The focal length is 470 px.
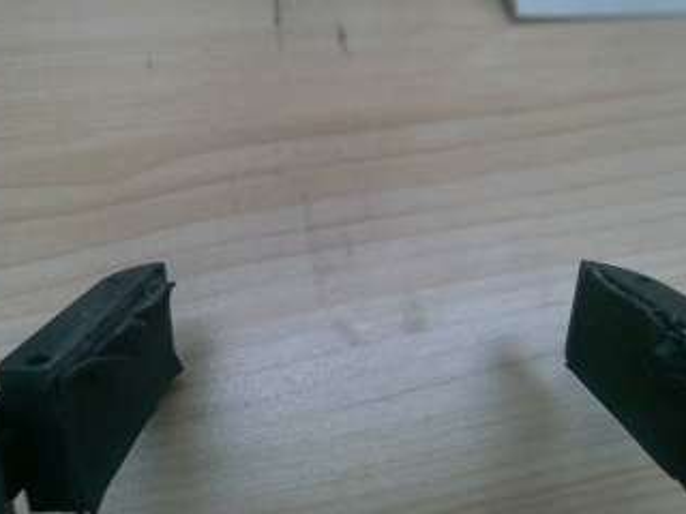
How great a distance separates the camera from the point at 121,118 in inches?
5.01

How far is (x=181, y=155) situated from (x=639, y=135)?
0.13 m

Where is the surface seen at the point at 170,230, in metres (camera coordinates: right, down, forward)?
(-0.043, -0.007, 0.113)

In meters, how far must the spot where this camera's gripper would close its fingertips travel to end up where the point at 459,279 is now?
0.02

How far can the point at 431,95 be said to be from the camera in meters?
0.14

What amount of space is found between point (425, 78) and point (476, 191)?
4.2 centimetres

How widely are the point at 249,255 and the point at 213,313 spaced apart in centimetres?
1.7

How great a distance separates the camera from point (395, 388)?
0.10 m

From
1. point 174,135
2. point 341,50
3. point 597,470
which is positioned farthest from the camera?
point 341,50

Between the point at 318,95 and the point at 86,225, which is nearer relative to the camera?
the point at 86,225

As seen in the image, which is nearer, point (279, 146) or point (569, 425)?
point (569, 425)

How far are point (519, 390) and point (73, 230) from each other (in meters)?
0.11

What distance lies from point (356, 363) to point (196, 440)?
0.123ft

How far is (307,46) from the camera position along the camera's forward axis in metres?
0.15

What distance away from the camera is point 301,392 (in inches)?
3.92

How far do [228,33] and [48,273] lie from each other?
91 millimetres

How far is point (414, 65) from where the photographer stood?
0.478 feet

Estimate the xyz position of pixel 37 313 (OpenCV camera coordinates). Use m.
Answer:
(-0.069, 0.013, 0.102)

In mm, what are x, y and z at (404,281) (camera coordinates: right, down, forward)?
(15, 6, 113)

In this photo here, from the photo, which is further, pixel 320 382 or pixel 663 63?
pixel 663 63

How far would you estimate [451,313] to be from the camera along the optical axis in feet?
0.36

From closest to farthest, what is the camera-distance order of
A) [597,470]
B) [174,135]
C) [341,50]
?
1. [597,470]
2. [174,135]
3. [341,50]

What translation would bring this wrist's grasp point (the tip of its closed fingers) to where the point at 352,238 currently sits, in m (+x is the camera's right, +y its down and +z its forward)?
(-0.002, -0.012, 0.003)

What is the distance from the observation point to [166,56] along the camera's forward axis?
0.14m

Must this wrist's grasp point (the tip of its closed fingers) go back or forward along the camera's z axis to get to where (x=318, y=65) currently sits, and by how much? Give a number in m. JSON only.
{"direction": "forward", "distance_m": 0.029}

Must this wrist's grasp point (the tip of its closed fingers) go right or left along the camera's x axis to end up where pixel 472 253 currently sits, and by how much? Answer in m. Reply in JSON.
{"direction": "right", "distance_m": 0.028}

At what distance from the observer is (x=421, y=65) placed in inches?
5.75
